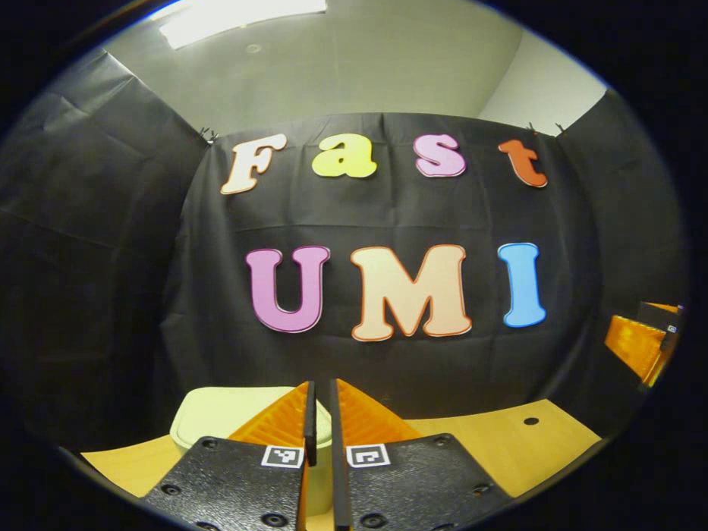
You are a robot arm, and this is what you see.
Depth estimate for the spot at pixel 146,375, please. Report lengths in centimeters. Answer in a sentence.
Measured from the camera, the spot at pixel 146,375 is 52.9 cm away.
Camera-to-spot at pixel 365,237 range (centimeters)? Answer in a sentence.
The z-distance from the camera to the spot at pixel 365,237 is 70.1 cm.
Let me check the distance from the spot at pixel 461,394 to the spot at pixel 391,197. Report lengths in centimeters. Answer in a sentence.
The distance separating the spot at pixel 461,394 and the spot at pixel 391,197 is roughly 73.2 cm.
Give me the depth of the spot at pixel 461,394. Report lengths in centimeters. Answer in a sentence.
Along the camera's viewing axis, the spot at pixel 461,394 is 60.3 cm out.
Which one's further back, the spot at pixel 244,239 or the spot at pixel 377,375? Answer in a sentence.
Comparing the spot at pixel 244,239 with the spot at pixel 377,375, the object at greater depth is the spot at pixel 244,239.
